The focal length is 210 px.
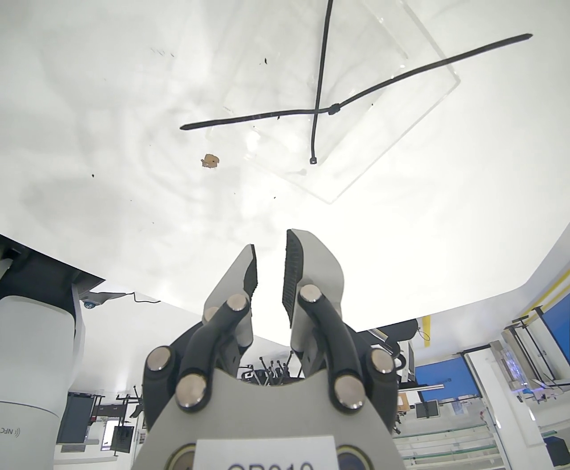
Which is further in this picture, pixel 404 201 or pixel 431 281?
pixel 431 281

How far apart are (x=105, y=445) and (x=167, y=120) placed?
602.9cm

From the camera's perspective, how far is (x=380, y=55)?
0.411 ft

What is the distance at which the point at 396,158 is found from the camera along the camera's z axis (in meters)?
0.18

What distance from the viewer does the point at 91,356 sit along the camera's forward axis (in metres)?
2.80

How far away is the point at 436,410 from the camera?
3041mm

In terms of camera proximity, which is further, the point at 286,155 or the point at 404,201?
the point at 404,201

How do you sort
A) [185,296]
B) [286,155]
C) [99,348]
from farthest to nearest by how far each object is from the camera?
[99,348], [185,296], [286,155]

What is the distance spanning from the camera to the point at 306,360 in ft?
0.26

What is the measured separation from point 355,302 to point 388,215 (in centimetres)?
24.0

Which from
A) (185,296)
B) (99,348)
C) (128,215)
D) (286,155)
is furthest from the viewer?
(99,348)

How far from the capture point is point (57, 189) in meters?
0.17

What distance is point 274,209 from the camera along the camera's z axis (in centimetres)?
21.7

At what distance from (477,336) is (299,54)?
5078 mm

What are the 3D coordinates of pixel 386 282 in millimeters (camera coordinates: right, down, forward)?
(175, 89, 361)

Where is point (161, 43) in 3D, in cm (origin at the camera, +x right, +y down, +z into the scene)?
(-6.8, -10.5, 11.3)

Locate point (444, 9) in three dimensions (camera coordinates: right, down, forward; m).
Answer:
(0.091, -0.125, 0.108)

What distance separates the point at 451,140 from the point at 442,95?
0.142 feet

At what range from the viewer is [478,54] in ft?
0.41

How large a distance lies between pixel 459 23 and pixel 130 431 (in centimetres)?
588.8

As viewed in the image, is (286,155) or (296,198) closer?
(286,155)

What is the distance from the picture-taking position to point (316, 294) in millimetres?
82

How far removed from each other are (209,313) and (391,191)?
19.9cm
